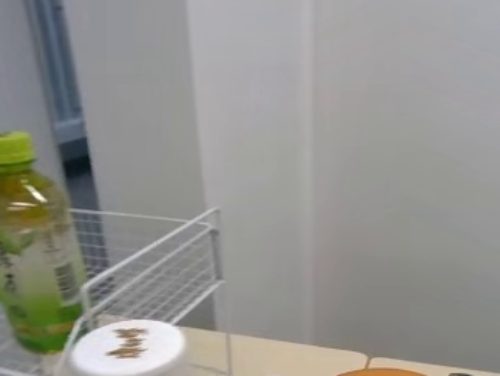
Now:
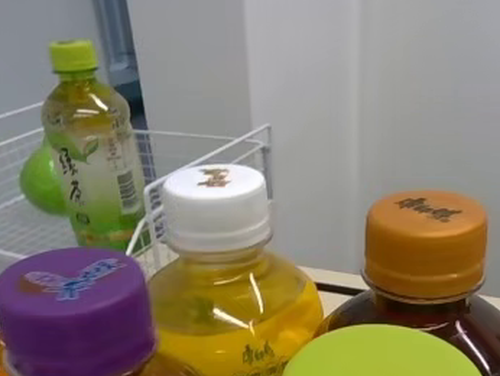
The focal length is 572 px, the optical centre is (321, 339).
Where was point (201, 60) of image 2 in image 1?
[153, 131]
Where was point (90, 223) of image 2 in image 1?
[26, 316]
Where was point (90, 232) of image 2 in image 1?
[26, 325]
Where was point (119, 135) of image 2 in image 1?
[57, 227]
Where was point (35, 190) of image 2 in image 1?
out of view
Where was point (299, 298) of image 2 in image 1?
out of view
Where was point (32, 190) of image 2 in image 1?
out of view
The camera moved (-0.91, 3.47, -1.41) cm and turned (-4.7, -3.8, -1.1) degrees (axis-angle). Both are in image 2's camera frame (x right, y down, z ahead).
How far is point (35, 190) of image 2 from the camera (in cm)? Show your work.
Same point in image 1: out of view, so can't triangulate
Estimated depth ≈ 50.1 cm
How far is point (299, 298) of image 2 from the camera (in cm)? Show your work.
Same point in image 1: out of view, so can't triangulate
Estimated depth ≈ 18.4 cm
